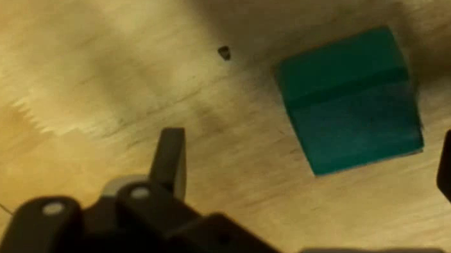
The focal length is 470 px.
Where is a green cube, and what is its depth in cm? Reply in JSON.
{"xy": [346, 88], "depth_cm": 14.6}
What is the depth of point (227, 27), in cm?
16.6
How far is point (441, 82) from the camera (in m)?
0.175
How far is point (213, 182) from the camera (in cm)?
21.3
